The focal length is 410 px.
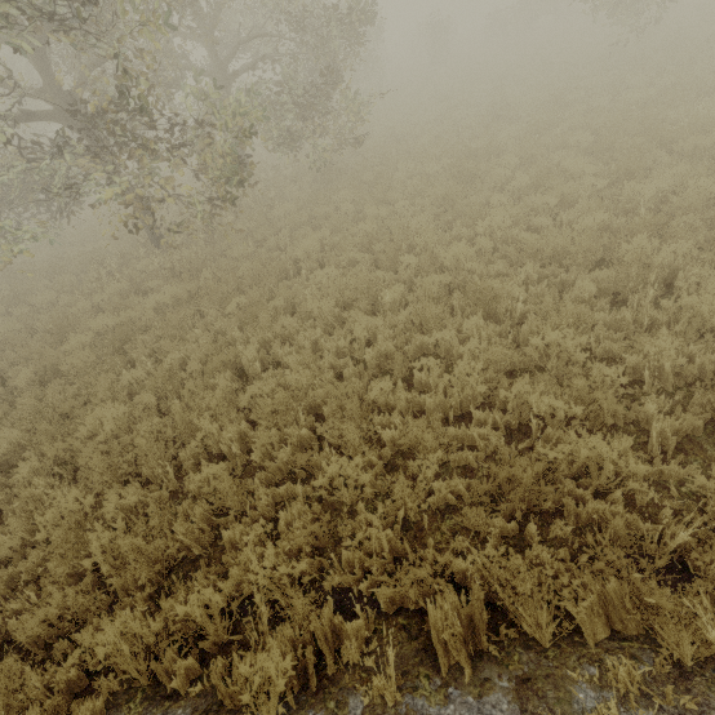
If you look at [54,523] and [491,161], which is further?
[491,161]

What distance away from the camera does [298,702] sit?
9.97 feet

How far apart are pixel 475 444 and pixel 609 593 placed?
1921 millimetres

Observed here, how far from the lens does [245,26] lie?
1650 centimetres

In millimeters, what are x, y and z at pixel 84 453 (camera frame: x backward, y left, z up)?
(-5451, 3747, -1324)

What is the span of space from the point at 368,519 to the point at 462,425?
179cm

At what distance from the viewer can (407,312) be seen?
6.58m

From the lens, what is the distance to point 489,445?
4613 millimetres

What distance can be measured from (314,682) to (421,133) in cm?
1729

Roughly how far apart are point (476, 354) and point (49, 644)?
5.89 meters

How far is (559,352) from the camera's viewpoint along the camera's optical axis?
527 cm

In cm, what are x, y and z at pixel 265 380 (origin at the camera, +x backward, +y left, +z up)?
(-646, 147, -37)

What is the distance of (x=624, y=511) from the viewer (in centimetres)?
360

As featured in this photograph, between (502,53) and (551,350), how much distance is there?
27800mm

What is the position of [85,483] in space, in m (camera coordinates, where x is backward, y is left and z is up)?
(-5.38, 3.69, -1.71)

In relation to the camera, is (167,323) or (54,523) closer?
(54,523)

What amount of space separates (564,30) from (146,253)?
1128 inches

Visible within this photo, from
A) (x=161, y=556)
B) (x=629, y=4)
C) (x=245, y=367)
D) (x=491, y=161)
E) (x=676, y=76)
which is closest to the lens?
(x=161, y=556)

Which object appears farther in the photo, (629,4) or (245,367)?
(629,4)

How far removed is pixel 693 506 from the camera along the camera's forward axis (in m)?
3.42

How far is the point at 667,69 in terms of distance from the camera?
1383 cm

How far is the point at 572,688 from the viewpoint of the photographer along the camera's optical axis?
2.71m

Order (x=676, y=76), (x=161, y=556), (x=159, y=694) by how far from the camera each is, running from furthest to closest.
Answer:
(x=676, y=76) → (x=161, y=556) → (x=159, y=694)
